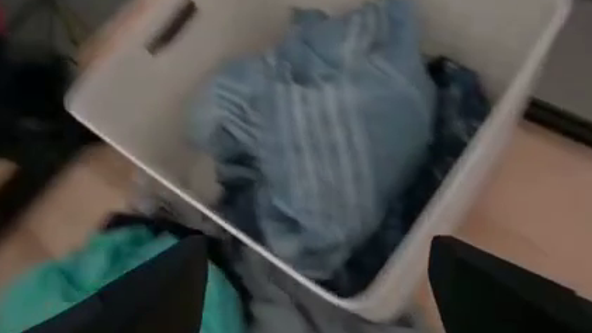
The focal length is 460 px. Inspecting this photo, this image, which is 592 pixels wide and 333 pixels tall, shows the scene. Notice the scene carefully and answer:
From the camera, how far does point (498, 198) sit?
1.685ft

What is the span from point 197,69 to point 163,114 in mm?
69

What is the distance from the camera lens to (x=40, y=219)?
0.692 metres

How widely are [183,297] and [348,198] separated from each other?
316 mm

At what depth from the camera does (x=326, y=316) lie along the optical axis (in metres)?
0.449

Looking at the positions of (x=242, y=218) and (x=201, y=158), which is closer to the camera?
(x=242, y=218)

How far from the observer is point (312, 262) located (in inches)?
15.89

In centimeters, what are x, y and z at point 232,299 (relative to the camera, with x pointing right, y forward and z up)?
(-6.5, 45.9, -13.6)

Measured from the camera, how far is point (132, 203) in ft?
2.126

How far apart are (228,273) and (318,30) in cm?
28.3

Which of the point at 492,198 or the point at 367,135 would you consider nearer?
the point at 367,135

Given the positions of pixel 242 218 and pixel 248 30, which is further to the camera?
pixel 248 30

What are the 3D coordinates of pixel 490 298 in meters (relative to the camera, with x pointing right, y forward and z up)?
(0.034, 0.082, -0.023)

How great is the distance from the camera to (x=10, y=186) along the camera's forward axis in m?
0.697

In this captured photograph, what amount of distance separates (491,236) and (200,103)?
34.2 cm

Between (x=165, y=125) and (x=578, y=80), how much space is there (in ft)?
1.595

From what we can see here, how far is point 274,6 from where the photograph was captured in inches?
23.37

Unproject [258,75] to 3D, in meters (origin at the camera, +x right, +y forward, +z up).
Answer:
(-0.039, 0.465, 0.093)

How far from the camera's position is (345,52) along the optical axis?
44.6cm

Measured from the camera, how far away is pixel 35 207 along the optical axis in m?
0.706

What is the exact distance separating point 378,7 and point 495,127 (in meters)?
0.178
